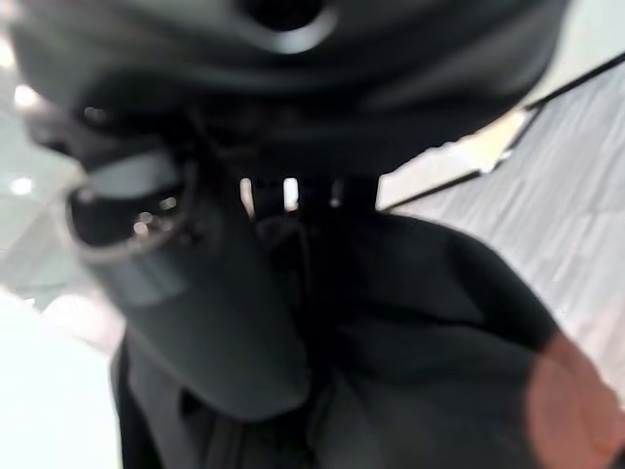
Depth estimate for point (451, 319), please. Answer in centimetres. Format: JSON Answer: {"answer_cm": 7.7}
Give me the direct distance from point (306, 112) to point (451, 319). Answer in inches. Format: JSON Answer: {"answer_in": 2.5}
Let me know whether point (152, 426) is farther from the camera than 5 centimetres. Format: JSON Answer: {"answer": true}
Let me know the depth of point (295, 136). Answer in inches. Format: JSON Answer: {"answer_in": 2.7}
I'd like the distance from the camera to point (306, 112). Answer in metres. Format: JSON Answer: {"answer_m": 0.063}
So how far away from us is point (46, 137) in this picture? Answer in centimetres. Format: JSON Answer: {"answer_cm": 6.1}
